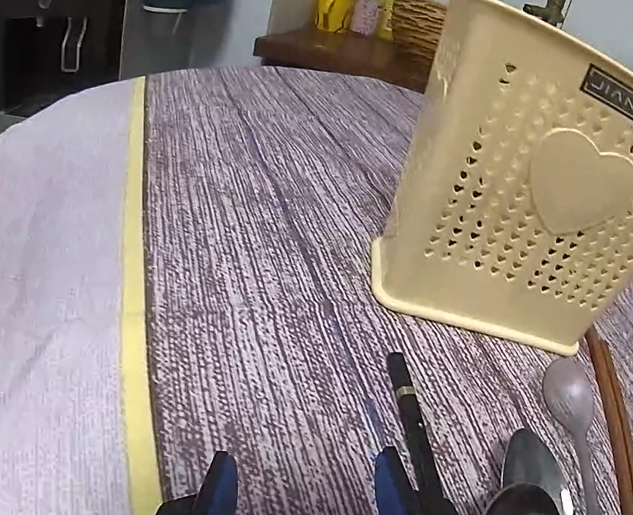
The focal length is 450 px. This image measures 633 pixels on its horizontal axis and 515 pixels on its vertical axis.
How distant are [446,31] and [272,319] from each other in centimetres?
15.2

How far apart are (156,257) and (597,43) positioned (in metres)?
1.224

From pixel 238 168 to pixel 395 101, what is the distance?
0.312m

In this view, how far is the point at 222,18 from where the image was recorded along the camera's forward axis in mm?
819

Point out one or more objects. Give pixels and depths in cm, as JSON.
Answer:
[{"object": "cream perforated plastic holder", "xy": [547, 205], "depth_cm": 17.7}]

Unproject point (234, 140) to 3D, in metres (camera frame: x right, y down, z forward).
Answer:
(-0.063, -0.093, 0.343)

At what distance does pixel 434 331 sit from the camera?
0.218 metres

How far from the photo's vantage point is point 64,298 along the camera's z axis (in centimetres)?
18.2

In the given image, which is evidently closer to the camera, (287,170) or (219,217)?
(219,217)

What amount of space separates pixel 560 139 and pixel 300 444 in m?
0.157

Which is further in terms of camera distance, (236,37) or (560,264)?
(236,37)

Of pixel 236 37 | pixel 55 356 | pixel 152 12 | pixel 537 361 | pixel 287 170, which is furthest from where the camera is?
pixel 236 37

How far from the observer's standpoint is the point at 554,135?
0.158 metres

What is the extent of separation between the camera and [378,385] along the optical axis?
184 mm

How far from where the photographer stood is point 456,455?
0.162 m

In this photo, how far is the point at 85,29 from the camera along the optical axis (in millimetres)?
614

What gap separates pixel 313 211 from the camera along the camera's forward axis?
11.04 inches

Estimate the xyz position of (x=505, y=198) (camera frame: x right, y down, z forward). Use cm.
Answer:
(8.0, -2.8, 18.0)
